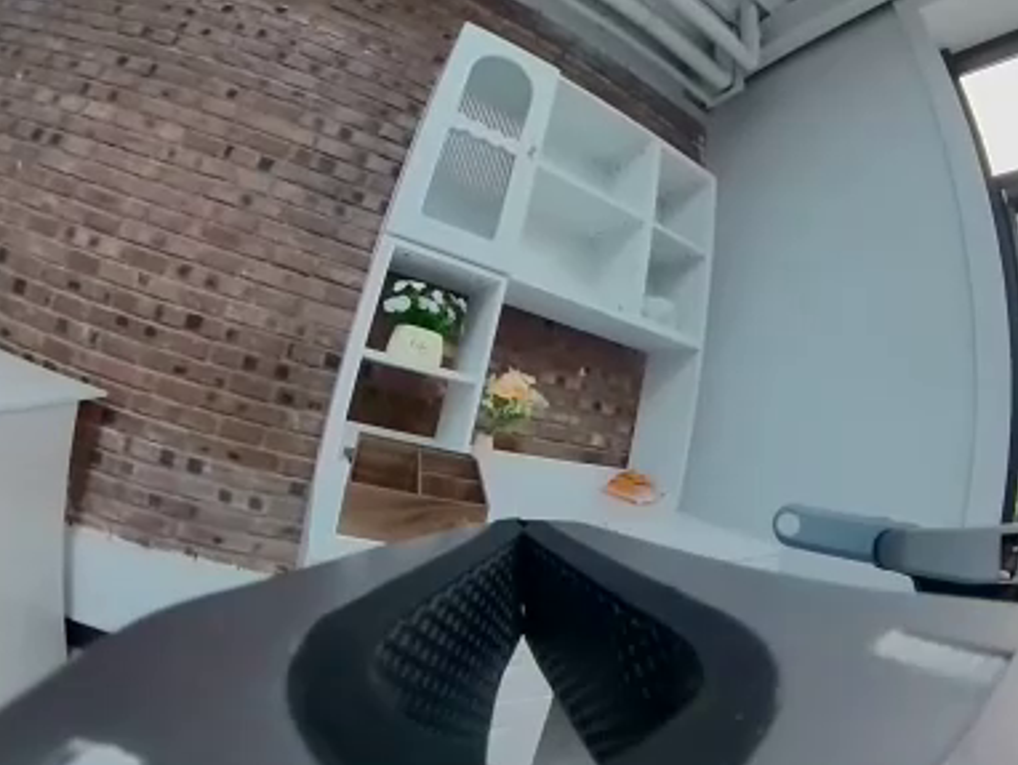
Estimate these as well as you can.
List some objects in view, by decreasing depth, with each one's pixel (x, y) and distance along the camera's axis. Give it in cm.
white cabinet: [683, 203], 144.7 cm
white cabinet: [584, 238], 134.3 cm
orange object: [630, 486], 117.9 cm
white desk: [518, 486], 104.1 cm
white cabinet: [457, 387], 99.4 cm
orange flower bouquet: [510, 401], 94.5 cm
white cabinet: [465, 185], 90.1 cm
white flower pot: [409, 345], 86.2 cm

